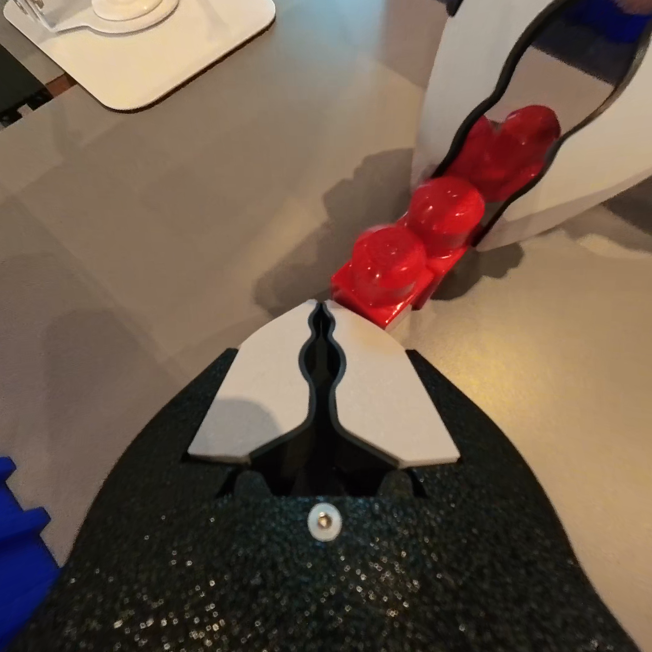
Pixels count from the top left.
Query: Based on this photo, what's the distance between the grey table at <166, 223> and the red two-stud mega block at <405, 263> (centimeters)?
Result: about 15.9 cm
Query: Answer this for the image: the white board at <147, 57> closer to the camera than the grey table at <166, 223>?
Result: no
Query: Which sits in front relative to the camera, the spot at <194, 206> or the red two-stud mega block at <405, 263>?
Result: the red two-stud mega block at <405, 263>
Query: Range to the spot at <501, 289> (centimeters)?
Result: about 15.7 cm
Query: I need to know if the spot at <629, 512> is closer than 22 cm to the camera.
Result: yes
